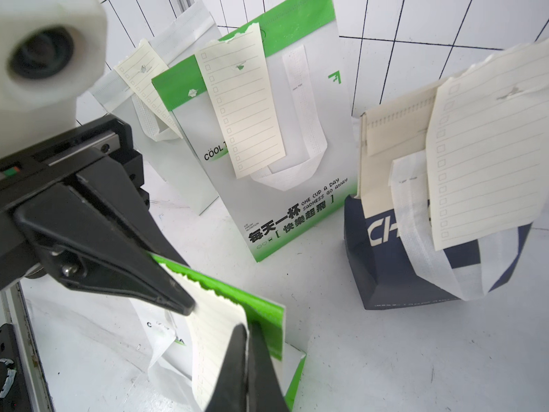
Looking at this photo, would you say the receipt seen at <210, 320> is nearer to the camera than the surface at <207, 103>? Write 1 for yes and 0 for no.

1

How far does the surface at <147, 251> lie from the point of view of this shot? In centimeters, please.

10.4 cm.

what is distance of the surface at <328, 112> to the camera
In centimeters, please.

29.8 cm.

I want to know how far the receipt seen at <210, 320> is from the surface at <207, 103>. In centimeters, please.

20.4 cm.

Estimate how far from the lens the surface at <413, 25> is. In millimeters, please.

369 mm.

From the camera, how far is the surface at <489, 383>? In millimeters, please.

272 mm.

